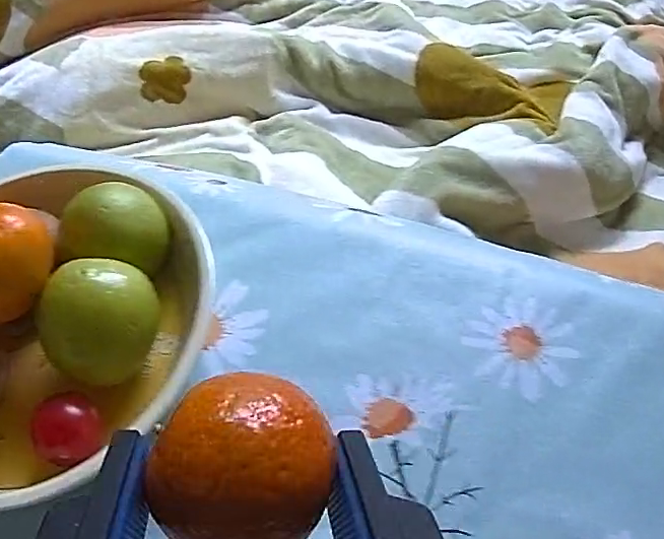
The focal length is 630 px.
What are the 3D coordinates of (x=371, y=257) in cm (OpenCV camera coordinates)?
(2.0, -0.6, 32.1)

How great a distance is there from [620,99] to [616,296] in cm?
42.1

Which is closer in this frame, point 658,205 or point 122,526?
point 122,526

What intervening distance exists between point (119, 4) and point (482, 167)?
0.576 metres

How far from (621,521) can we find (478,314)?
12.0 cm

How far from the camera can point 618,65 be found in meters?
0.647

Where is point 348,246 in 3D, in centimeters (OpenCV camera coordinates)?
(0.9, -1.2, 32.6)

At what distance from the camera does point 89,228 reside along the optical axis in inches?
10.75

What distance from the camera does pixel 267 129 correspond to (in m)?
0.681

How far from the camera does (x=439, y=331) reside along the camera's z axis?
11.47 inches

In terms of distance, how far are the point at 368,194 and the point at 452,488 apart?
1.250ft

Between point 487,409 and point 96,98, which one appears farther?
point 96,98

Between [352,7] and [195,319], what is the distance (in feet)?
2.160

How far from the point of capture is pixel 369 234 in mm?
332

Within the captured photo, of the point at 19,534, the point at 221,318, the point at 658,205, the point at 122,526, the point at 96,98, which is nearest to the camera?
the point at 122,526

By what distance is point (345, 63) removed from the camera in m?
0.701

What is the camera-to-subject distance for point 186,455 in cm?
10.2

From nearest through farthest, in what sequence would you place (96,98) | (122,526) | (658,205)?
(122,526) < (658,205) < (96,98)

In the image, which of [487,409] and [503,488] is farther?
[487,409]

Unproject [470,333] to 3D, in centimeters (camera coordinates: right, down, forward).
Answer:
(6.6, 3.0, 29.0)

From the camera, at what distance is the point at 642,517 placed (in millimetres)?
227

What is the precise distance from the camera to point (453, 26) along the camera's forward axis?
834 millimetres

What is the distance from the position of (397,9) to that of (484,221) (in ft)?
1.246
